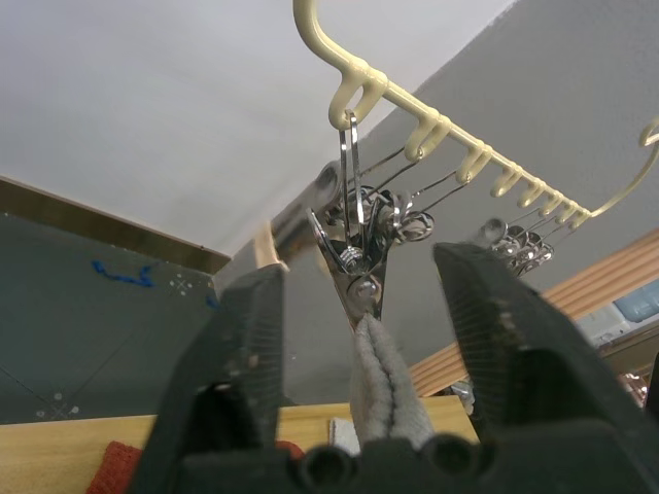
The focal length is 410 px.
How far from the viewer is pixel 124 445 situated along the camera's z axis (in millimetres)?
256

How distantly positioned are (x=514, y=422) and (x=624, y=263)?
1.791 feet

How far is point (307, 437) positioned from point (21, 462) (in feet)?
0.813

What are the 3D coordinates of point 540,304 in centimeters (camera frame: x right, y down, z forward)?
(3.8, 1.2, 7.5)

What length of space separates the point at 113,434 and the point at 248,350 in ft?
0.839

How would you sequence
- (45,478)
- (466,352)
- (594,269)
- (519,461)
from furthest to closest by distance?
(594,269) > (45,478) > (466,352) > (519,461)

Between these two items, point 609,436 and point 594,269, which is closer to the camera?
point 609,436

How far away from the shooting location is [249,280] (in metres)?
0.096

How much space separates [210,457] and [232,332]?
0.022 m

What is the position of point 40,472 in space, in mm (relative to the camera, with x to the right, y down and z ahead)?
(-167, 133, 226)

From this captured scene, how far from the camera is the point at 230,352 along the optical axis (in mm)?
71

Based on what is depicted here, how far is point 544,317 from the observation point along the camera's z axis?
7.2 centimetres

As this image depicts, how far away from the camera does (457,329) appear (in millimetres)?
90

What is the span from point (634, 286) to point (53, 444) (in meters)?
0.599

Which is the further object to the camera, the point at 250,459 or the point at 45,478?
the point at 45,478

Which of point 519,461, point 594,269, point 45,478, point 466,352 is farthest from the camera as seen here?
point 594,269

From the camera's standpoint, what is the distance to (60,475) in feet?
0.761

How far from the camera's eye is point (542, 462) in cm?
5.1

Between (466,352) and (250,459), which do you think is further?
(466,352)

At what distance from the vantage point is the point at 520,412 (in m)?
0.069

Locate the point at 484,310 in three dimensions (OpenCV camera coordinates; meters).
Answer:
(0.028, 0.013, 0.076)

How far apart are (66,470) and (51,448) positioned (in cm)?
1.6

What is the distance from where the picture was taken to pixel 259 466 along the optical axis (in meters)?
0.056
